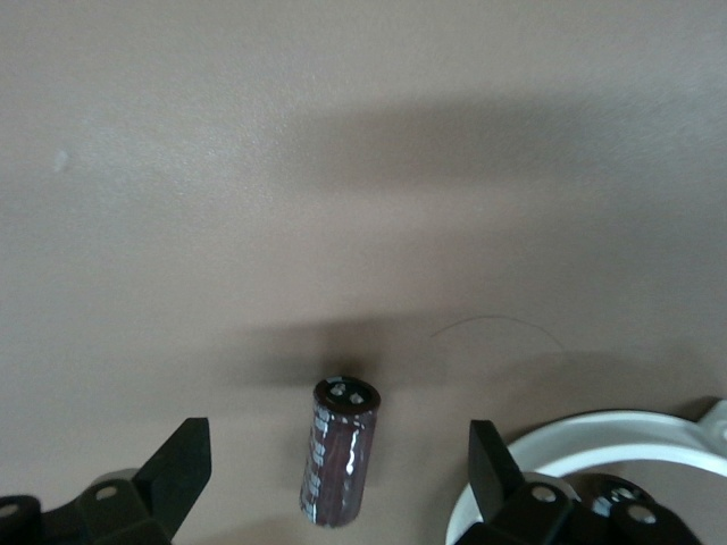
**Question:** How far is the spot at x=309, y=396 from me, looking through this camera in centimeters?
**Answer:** roughly 21.1cm

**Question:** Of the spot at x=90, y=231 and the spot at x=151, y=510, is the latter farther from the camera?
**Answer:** no

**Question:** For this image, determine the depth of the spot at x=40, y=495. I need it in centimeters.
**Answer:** roughly 23.0cm

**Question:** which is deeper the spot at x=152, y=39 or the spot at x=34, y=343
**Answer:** the spot at x=34, y=343

